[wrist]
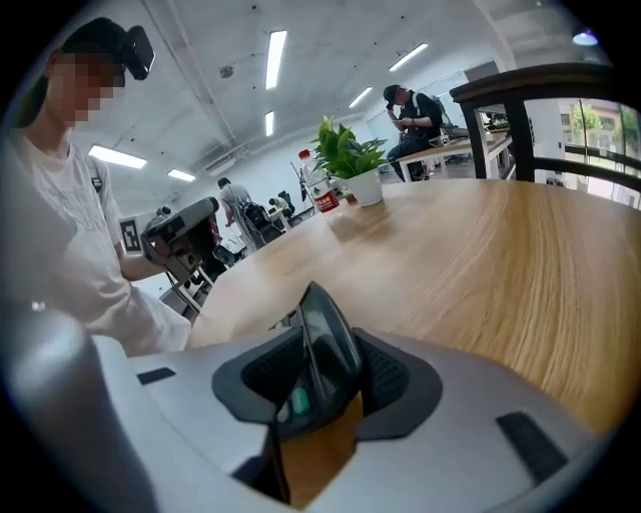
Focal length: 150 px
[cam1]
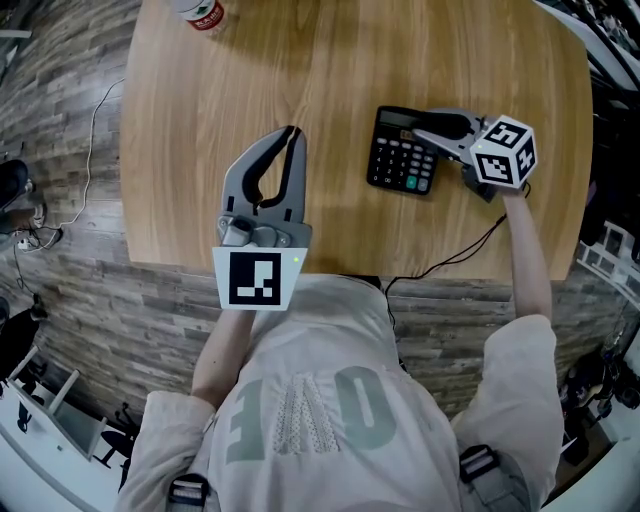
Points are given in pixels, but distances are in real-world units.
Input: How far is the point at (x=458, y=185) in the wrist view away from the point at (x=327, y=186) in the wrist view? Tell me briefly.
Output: Best guess: 0.35 m.
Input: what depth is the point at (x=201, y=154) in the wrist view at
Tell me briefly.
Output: About 3.29 m from the camera.
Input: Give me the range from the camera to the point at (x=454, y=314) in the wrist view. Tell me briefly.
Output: Looks like 0.10 m.
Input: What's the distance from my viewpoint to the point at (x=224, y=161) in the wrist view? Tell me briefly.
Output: About 3.96 m.
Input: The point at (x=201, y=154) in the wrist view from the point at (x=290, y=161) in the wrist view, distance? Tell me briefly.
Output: Close to 2.93 m.
